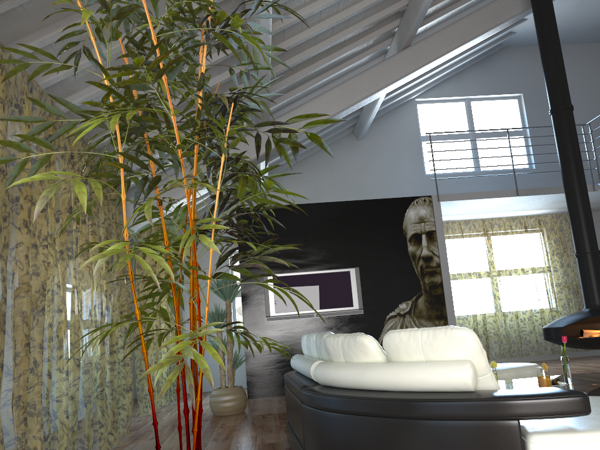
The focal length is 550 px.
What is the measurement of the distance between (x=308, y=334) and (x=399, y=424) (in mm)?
1712

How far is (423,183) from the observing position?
32.3ft

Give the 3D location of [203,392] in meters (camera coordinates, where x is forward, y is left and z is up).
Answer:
(8.77, 1.53, -2.66)

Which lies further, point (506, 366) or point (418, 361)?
point (506, 366)

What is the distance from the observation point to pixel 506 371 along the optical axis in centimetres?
479

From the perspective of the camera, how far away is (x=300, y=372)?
4.09 meters

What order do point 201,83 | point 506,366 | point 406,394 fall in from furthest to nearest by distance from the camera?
point 506,366 > point 406,394 > point 201,83

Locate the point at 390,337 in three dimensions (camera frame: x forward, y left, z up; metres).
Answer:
(2.53, -0.41, -0.51)

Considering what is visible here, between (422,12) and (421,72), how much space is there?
40.2 inches

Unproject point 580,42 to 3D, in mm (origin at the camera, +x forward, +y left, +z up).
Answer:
(10524, -5356, 3486)

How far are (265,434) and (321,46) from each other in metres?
3.91

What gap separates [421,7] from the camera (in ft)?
19.3

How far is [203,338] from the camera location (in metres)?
1.91

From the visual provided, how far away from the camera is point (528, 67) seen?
10416 mm

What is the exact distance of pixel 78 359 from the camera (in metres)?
9.51

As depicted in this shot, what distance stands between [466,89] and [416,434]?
909cm

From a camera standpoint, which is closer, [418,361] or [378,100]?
[418,361]

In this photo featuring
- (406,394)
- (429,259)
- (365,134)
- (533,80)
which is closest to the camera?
(406,394)

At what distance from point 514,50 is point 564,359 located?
8.17 meters

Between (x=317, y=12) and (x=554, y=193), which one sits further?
(x=554, y=193)

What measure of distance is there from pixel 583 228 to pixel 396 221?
2.66 metres

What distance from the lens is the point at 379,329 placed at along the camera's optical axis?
762cm

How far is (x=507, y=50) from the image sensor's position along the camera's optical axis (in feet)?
34.3
